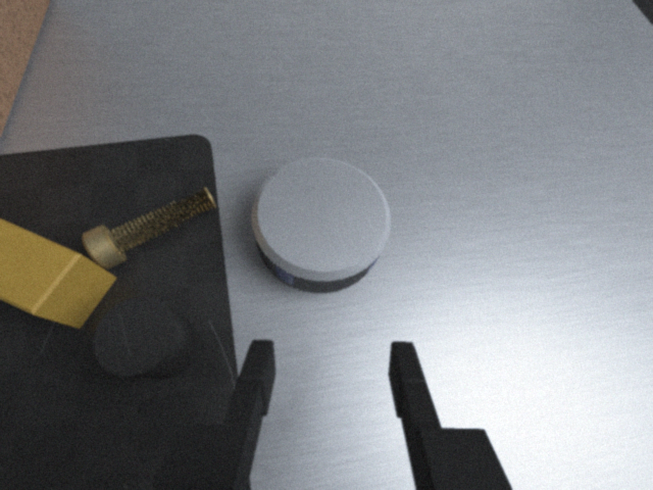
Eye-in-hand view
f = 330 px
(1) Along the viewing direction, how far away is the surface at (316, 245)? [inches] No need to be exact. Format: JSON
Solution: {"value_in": 7}
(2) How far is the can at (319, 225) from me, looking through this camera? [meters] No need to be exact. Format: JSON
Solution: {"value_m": 0.19}
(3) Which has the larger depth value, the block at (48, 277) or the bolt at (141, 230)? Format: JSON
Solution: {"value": "bolt"}
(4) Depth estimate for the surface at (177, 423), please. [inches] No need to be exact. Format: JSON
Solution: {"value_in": 7}
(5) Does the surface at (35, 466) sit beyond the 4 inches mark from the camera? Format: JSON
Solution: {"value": true}
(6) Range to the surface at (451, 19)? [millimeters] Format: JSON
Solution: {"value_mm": 346}
